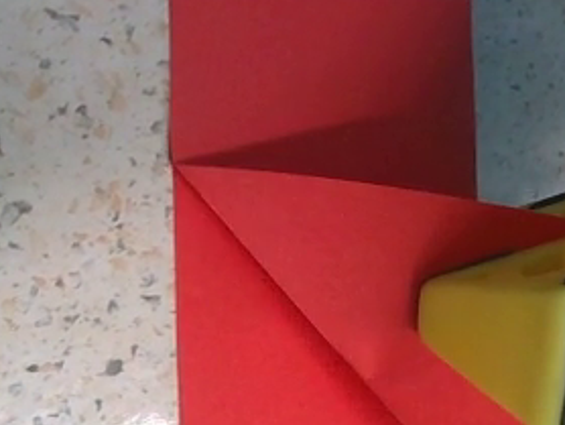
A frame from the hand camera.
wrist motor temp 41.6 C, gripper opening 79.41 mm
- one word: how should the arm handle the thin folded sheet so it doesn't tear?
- gently
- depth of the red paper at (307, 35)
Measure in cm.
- The camera is 19 cm from the red paper at (307, 35).
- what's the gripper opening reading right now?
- 79.41 mm
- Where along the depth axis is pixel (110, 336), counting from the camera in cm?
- 16 cm from the camera.
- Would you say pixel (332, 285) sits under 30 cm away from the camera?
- yes
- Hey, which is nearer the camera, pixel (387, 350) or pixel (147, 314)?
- Pixel (147, 314) is closer.
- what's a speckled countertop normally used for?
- working or placing things on
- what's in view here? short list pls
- folded red paper, yellow gripper finger, speckled surface
